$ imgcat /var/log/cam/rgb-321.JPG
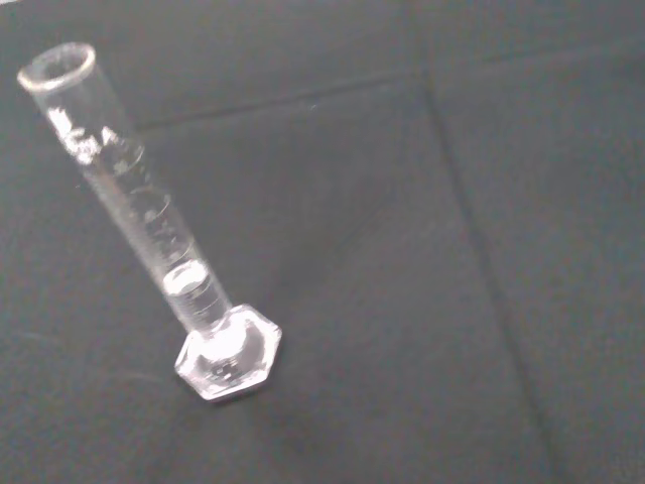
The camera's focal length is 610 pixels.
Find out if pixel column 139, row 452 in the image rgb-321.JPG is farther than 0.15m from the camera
Yep
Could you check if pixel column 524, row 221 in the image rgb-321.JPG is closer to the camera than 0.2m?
Nope
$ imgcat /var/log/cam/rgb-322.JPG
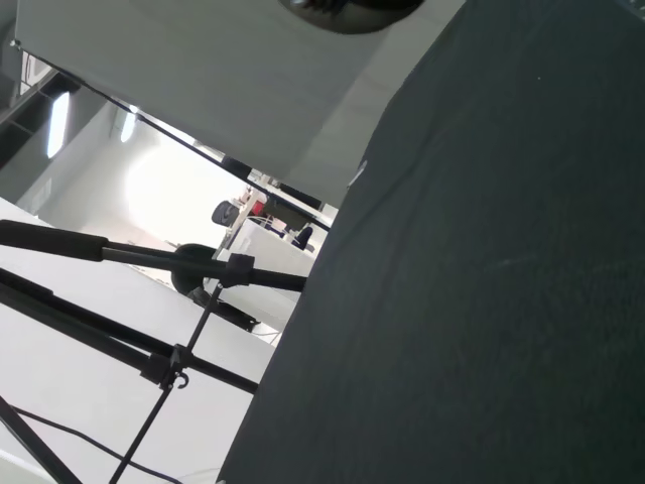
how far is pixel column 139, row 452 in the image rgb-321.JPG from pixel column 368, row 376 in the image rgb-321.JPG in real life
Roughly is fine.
0.13m
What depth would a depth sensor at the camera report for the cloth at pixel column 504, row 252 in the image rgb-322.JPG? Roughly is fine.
0.28m
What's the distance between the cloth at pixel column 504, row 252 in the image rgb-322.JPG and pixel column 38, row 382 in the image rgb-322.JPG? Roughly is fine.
2.05m
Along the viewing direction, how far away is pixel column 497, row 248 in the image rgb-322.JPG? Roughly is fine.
0.28m
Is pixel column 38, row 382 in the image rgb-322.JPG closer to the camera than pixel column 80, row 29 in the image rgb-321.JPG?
Nope
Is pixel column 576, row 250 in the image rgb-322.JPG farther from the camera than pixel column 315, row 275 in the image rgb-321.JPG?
Nope
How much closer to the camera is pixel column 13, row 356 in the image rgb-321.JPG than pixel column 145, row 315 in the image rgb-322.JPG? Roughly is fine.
2.19m
